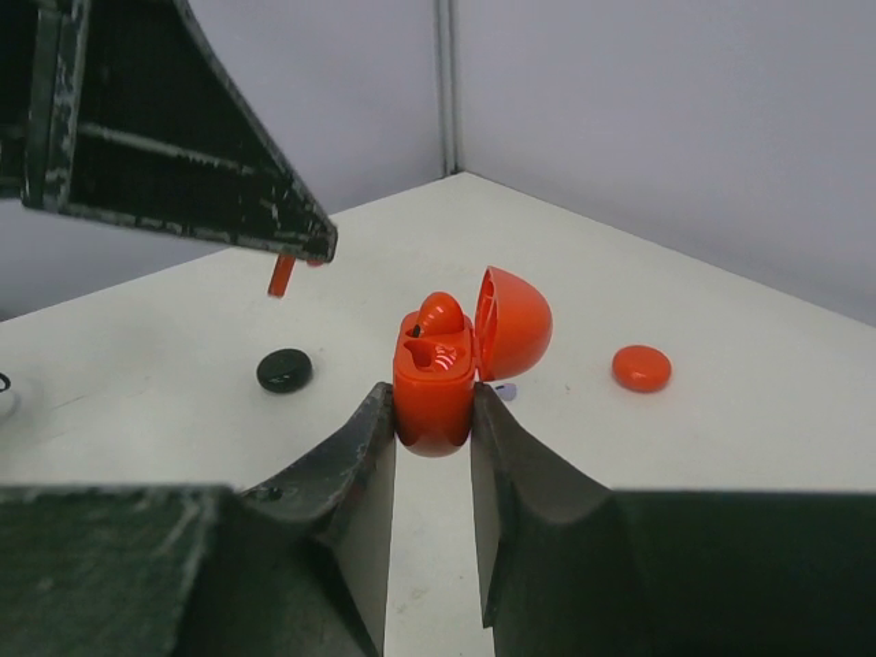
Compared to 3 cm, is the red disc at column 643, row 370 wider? Yes.
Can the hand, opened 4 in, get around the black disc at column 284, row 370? Yes.
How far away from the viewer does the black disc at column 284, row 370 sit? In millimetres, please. 472 mm.
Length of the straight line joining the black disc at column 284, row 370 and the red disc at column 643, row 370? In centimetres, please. 31.2 cm.
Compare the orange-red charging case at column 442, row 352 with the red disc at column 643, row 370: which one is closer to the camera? The orange-red charging case.
